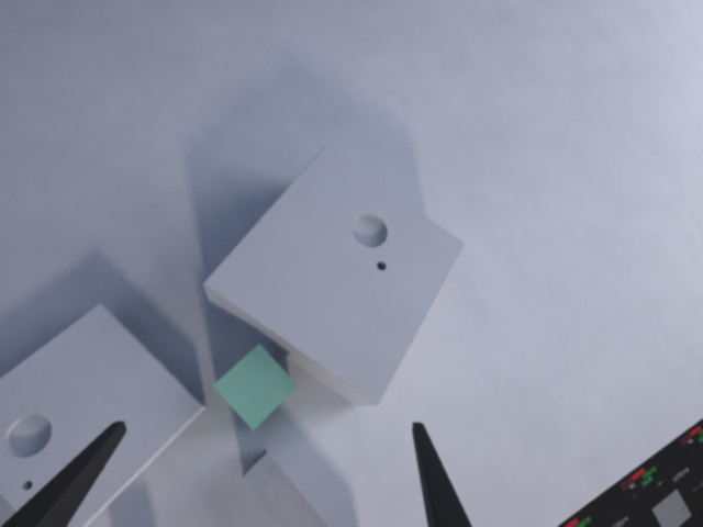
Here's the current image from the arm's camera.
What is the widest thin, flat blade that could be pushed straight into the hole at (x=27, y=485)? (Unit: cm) 0.4
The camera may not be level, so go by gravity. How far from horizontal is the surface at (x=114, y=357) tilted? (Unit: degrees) 0
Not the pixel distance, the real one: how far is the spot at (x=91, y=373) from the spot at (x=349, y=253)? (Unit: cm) 16.7
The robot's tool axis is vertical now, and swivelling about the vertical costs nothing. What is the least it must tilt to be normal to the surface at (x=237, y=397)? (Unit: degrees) 0
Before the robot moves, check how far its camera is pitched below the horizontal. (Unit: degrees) 65
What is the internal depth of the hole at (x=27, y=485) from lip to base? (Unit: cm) 0.5
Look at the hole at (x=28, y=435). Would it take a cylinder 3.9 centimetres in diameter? No.
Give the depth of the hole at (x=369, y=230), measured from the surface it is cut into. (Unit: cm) 0.4
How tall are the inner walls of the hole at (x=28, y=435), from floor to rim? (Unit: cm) 0.5
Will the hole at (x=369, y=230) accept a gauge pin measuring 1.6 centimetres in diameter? Yes.
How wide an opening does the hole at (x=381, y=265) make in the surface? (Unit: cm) 0.6
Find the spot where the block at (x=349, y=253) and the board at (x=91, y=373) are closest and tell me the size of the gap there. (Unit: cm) 4.6
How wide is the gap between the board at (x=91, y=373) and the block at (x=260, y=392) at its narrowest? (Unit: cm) 1.2
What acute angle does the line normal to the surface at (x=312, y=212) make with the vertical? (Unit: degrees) 0
